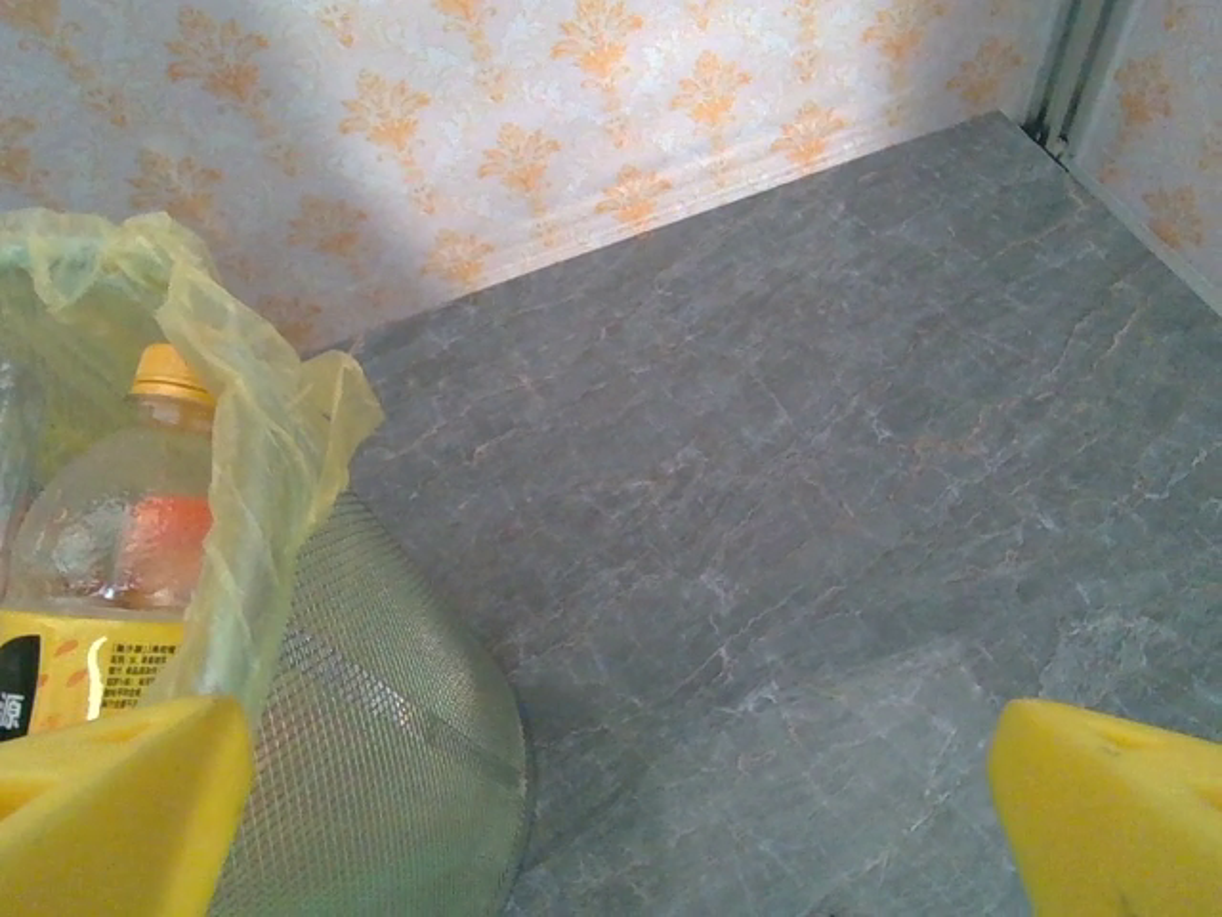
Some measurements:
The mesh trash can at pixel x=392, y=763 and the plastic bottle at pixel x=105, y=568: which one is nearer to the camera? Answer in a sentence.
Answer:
The plastic bottle is nearer the lens.
